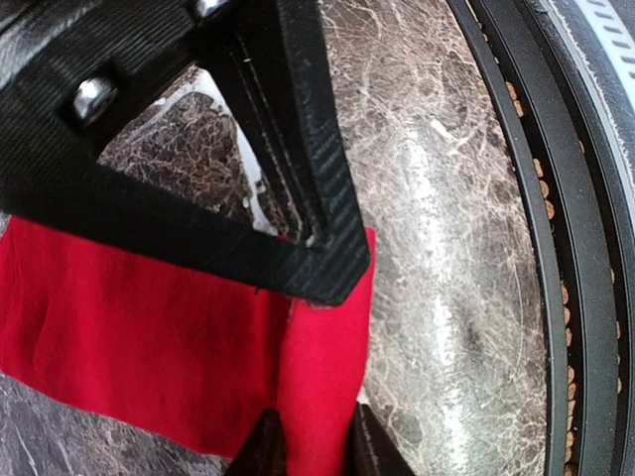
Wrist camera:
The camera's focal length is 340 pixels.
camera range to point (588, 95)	112 millimeters.
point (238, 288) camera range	107 millimeters.
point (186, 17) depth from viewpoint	36 millimeters.
